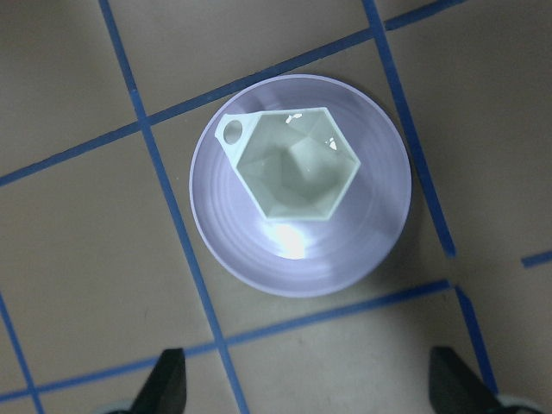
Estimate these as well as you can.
> From where this photo was taken, how far away is the spot at [442, 267]? Roughly is fine. Answer in a sentence.
The depth of the spot at [442, 267] is 0.39 m.
> From where this photo was taken, how far away is the spot at [160, 54]? Roughly is fine. Answer in a sentence.
The depth of the spot at [160, 54] is 0.41 m.
> From where this photo was taken, how far away is the spot at [235, 188]? Roughly is fine. Answer in a sentence.
The depth of the spot at [235, 188] is 0.41 m.
> From where this photo was taken, how far away is the spot at [214, 17]? Roughly is fine. Answer in a sentence.
The depth of the spot at [214, 17] is 0.40 m.
> From where this photo was taken, how far away is the spot at [429, 90]? Roughly is fine. Answer in a sentence.
The depth of the spot at [429, 90] is 0.37 m.
> From where this photo was taken, how far away is the spot at [373, 397]? Roughly is fine. Answer in a sentence.
The depth of the spot at [373, 397] is 0.42 m.
> Estimate the distance between the camera and the spot at [209, 237]. Roughly is fine. Answer in a sentence.
The camera sees the spot at [209, 237] at a depth of 0.40 m.
> Estimate the real-world distance between the spot at [373, 397] and the spot at [160, 54]. Roughly is fine. Answer in a sentence.
The spot at [373, 397] and the spot at [160, 54] sit about 0.42 m from each other.
